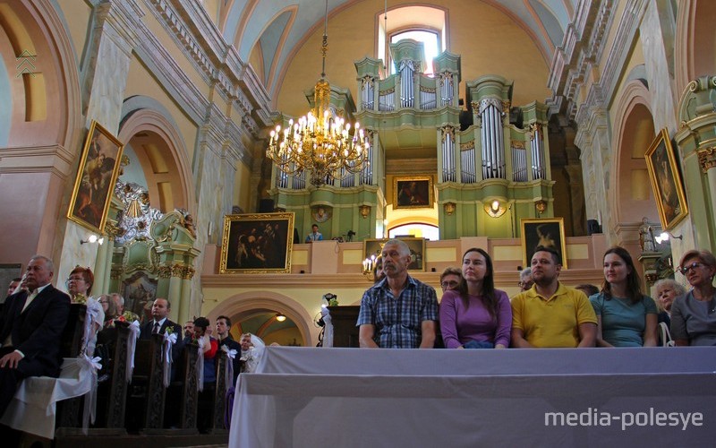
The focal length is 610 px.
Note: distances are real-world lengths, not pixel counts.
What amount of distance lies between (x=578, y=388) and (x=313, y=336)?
438 inches

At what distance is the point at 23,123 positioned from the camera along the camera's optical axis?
8.55 metres

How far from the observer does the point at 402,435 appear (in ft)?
6.18

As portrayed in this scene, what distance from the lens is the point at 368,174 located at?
15.0m

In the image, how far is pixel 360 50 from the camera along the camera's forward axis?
1770 cm

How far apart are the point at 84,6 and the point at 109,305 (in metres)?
5.33

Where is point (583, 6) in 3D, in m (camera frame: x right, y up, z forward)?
(4.23, 4.08, 11.56)

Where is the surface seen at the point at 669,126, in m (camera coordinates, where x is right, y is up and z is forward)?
(4.00, 1.25, 7.90)

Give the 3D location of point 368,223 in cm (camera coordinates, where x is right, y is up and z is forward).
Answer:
(25, 1, 1473)

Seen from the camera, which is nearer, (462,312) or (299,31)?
(462,312)

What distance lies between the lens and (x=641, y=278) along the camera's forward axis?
10.9m

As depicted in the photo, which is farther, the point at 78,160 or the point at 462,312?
the point at 78,160

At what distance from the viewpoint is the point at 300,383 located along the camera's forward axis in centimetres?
195

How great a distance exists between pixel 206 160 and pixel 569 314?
36.2 ft

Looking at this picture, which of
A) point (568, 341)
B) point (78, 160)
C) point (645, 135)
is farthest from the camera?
point (645, 135)

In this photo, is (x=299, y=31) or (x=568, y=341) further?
(x=299, y=31)

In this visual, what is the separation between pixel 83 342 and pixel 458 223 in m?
11.1

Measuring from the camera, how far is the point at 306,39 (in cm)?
1784

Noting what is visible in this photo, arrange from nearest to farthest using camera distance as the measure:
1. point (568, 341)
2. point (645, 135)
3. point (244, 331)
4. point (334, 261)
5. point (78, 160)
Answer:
point (568, 341), point (78, 160), point (645, 135), point (334, 261), point (244, 331)

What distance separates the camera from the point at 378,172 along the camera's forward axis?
15.2 m

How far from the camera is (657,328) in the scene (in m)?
3.58

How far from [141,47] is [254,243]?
4.72 meters

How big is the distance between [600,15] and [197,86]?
7.97 meters
